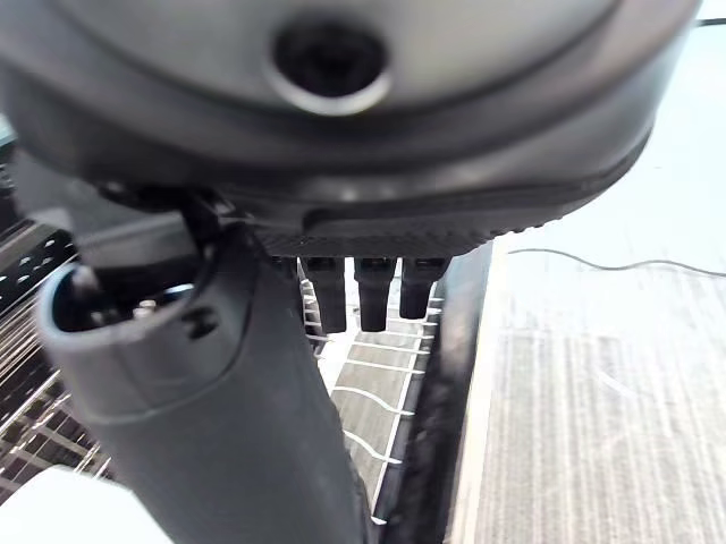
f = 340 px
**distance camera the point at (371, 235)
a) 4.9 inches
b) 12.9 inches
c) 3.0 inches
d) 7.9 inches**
c

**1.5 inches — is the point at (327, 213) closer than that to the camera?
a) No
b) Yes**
a

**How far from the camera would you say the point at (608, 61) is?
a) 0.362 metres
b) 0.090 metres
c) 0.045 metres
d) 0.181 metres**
c

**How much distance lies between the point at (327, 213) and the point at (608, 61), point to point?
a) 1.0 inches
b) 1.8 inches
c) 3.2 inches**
b

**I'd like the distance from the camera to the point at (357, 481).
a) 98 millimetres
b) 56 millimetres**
a

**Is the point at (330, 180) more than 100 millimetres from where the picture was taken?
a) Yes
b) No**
b

